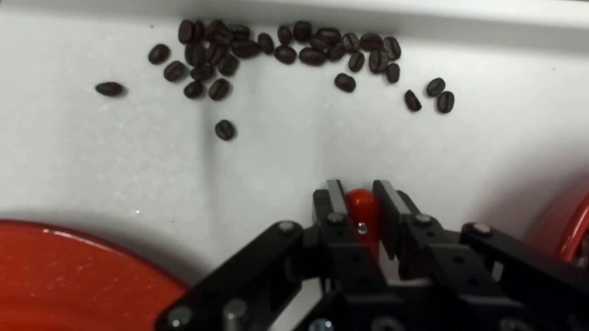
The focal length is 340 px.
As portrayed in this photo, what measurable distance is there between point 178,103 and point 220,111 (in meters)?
0.020

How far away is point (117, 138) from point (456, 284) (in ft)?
0.487

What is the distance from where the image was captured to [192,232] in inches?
6.28

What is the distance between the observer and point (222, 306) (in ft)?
0.282

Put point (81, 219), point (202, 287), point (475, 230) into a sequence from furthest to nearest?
point (81, 219), point (475, 230), point (202, 287)

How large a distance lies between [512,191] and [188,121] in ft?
0.541

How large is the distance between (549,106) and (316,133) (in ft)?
0.398

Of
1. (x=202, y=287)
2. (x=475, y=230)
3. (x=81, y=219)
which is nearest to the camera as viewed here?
(x=202, y=287)

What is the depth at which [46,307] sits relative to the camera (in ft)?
0.453

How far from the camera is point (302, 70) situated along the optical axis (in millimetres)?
164

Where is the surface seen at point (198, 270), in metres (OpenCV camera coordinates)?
(-0.045, 0.050, 0.160)

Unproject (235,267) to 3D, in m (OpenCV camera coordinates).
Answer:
(-0.017, 0.030, 0.100)

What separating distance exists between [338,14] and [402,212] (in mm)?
93

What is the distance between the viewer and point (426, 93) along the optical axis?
0.168 meters

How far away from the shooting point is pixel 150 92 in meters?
0.158

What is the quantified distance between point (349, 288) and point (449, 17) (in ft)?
0.441

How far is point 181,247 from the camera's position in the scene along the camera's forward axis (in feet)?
0.522

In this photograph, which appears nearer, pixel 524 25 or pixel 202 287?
pixel 202 287

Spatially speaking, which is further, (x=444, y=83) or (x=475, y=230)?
(x=444, y=83)

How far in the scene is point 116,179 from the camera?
0.513 ft

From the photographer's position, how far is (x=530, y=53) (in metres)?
0.172

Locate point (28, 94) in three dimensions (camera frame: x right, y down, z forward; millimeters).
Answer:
(-120, -32, 153)

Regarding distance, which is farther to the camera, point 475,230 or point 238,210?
point 238,210
